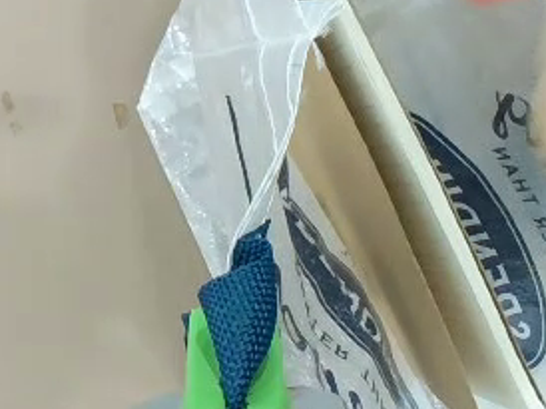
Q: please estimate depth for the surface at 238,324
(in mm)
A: 127 mm
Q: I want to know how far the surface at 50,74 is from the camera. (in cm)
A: 35.8 cm
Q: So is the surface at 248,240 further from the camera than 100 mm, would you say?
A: yep
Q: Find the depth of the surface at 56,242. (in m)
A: 0.361 m
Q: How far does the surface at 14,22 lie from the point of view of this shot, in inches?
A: 13.9 in
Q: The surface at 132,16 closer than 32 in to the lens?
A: yep
